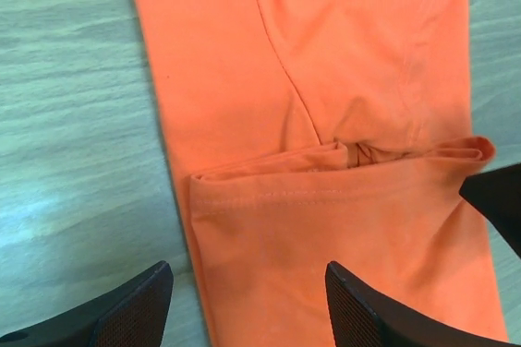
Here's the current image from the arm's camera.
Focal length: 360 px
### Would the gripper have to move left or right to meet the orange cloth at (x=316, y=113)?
It's right for the orange cloth.

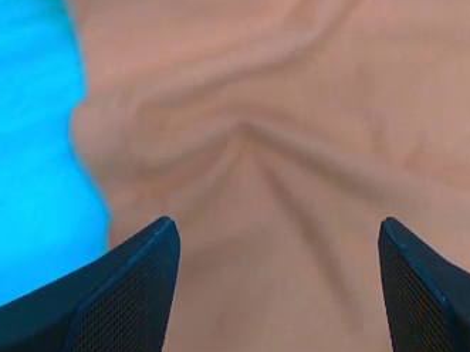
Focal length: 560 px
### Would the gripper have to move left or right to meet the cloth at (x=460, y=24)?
It's right for the cloth at (x=460, y=24).

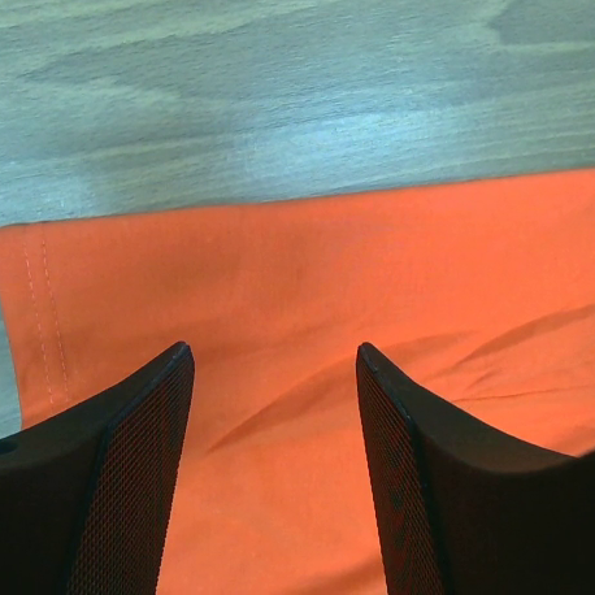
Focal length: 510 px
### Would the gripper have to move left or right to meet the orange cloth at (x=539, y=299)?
It's right for the orange cloth.

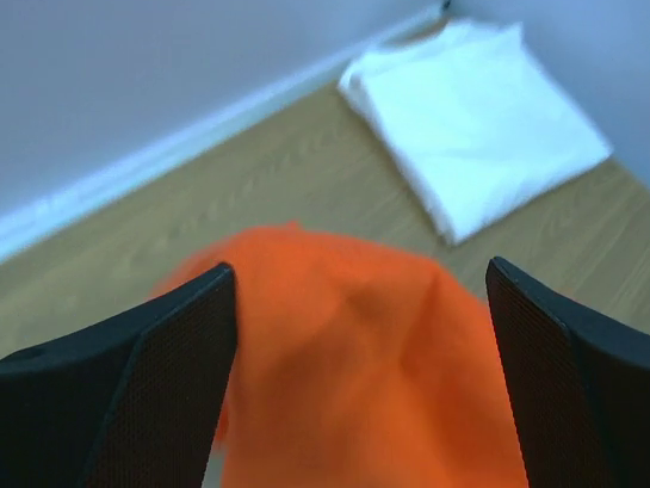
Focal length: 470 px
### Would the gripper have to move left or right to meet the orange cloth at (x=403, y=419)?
It's right for the orange cloth.

